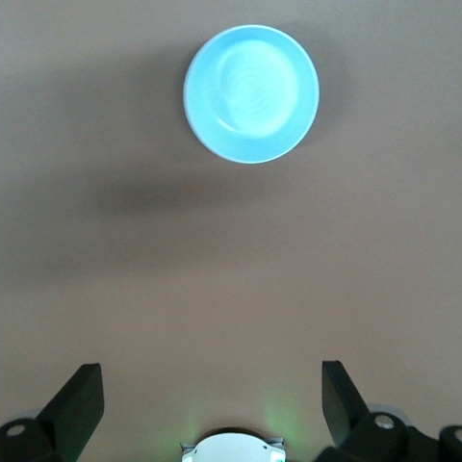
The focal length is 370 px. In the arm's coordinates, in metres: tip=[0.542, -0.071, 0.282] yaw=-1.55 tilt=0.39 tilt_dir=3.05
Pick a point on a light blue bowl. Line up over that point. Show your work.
Light blue bowl: at (250, 87)
Going straight down, the gripper lands at: (235, 164)
Gap right in the image ≈ 0.016 m
Gap up in the image ≈ 0.081 m
Image right, in the arm's axes = (cos(yaw), sin(yaw)) = (cos(-1.55), sin(-1.55)) = (0.021, -1.000)
Image up, in the arm's axes = (-sin(yaw), cos(yaw)) = (1.000, 0.021)
Move = gap right · image right + gap up · image up = 0.016 · (0.021, -1.000) + 0.081 · (1.000, 0.021) = (0.081, -0.014) m
Goal = tip + move = (0.542, -0.071) + (0.081, -0.014) = (0.623, -0.085) m
Distance to move = √(0.081² + (-0.014)²) = 0.082 m
Lined up to begin with (within 0.02 m)? 0.082 ≥ 0.02, so no
